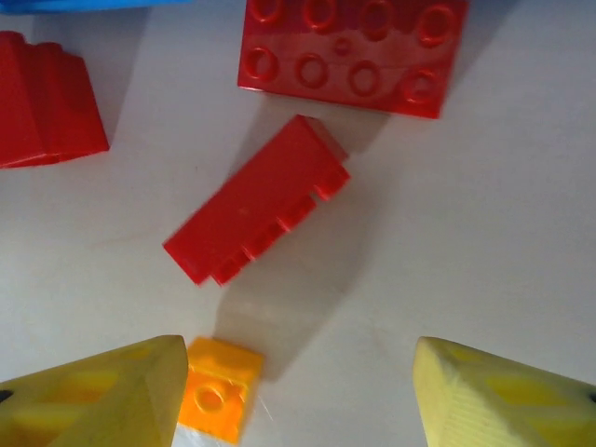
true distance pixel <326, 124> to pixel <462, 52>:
4.9 centimetres
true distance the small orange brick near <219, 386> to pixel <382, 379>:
6.7 centimetres
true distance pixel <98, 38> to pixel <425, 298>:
16.4 centimetres
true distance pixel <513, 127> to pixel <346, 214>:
6.2 centimetres
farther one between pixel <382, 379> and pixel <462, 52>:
pixel <382, 379>
